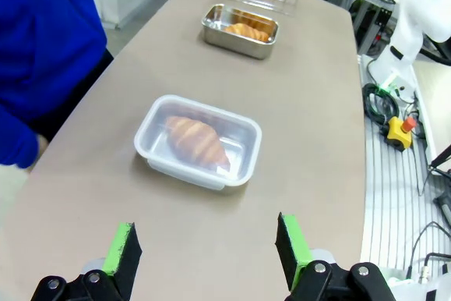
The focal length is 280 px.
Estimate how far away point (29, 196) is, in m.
0.418
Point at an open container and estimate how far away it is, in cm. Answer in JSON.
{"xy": [239, 30], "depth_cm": 66.0}
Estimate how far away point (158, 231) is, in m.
0.417
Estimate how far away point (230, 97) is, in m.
0.585
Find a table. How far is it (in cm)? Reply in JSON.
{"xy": [318, 157], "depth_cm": 52.4}
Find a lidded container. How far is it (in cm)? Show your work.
Pixel: (198, 141)
Opposite edges: (140, 126), (256, 161)
Size in the image = sqrt((256 - 140)**2 + (161 - 126)**2) = 121 px
Real size ~ 19.7 cm
Distance from the camera = focal length * real size / size in the image = 280 * 19.7 / 121 = 45.6 cm
